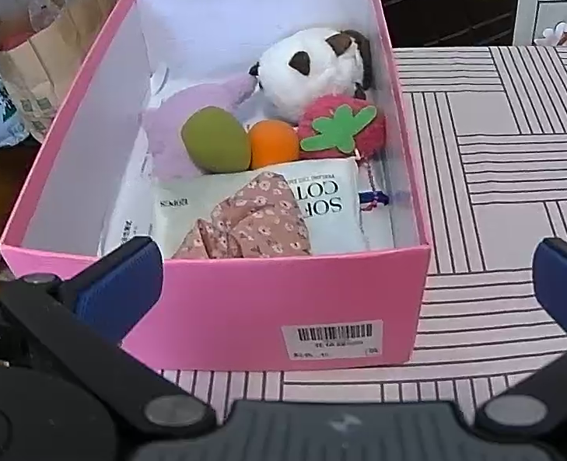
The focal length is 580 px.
- How far from the camera would you say the surface at (x=318, y=178) is, in inches? A rough figure will do. Answer in a sentence.
- The surface at (x=318, y=178) has a depth from the camera of 14 inches.
- distance camera the surface at (x=262, y=96)
[inches] A rough figure will do. Answer in a sentence.
- Seen from the camera, the surface at (x=262, y=96) lies at a depth of 19 inches.
- Tell me how far into the scene the green ball at (x=215, y=140) sits, measured from the camera. [inches] A rough figure will do. Answer in a sentence.
- The camera is separated from the green ball at (x=215, y=140) by 15 inches.
- In the actual world, the pink box at (x=230, y=313) is how far from the orange ball at (x=273, y=144), in inches? A rough figure will do. Answer in a sentence.
- Taking depth into account, the pink box at (x=230, y=313) and the orange ball at (x=273, y=144) are 6 inches apart.
- Ranking the pink box at (x=230, y=313) and the white cotton pack at (x=331, y=208) by distance from the camera, which comes out farther? Answer in a sentence.
- Of the pink box at (x=230, y=313) and the white cotton pack at (x=331, y=208), the one sitting further away is the white cotton pack.
- For this image, determine the depth of the floral cloth at (x=246, y=228). [inches] A rough figure will do. Answer in a sentence.
- The z-distance from the camera to the floral cloth at (x=246, y=228) is 12 inches.
- What's the depth of the strawberry plush at (x=343, y=130) in this frame, in inches? A rough figure will do. Answer in a sentence.
- Seen from the camera, the strawberry plush at (x=343, y=130) lies at a depth of 15 inches.
- Roughly how far is the floral cloth at (x=246, y=228) from the green ball at (x=215, y=140) in the actual scene, in inches? A rough figure will do. Answer in a sentence.
- A straight line from the floral cloth at (x=246, y=228) to the green ball at (x=215, y=140) would be 3 inches long.
